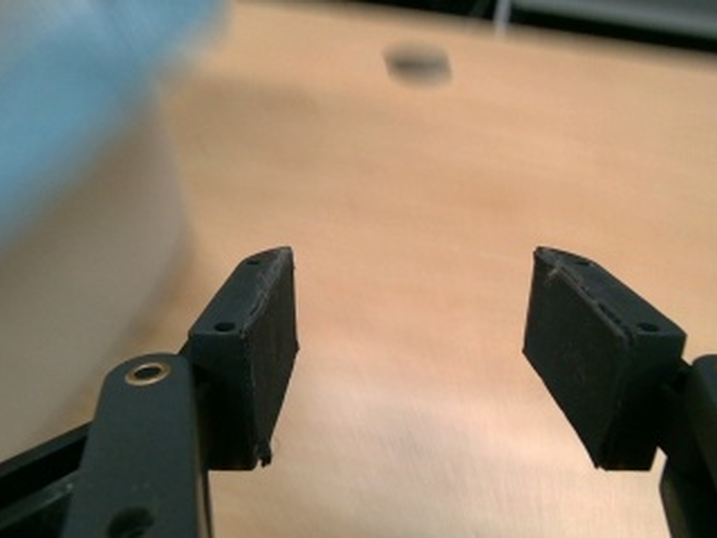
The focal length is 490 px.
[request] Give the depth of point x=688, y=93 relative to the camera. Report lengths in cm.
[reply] about 32.5 centimetres
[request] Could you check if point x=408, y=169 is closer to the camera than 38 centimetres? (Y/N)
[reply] Y
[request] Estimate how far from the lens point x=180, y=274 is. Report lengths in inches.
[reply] about 8.3 inches
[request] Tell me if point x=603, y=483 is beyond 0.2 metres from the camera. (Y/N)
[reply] N
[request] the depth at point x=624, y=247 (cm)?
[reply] about 22.4 centimetres
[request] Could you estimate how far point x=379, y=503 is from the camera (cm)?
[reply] about 14.9 centimetres
